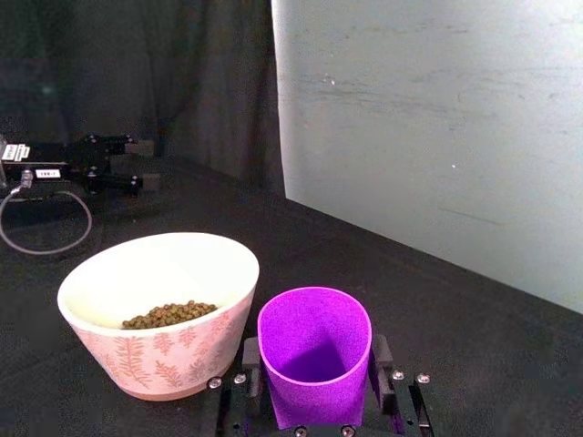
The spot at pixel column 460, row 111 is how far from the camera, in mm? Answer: 653 mm
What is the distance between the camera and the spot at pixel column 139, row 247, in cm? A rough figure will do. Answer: 30 cm
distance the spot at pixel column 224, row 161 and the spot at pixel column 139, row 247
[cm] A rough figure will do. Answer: 72 cm
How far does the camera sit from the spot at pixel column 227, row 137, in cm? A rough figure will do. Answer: 98 cm
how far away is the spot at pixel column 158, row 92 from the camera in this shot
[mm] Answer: 854 mm
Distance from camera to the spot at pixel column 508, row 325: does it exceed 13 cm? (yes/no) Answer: yes
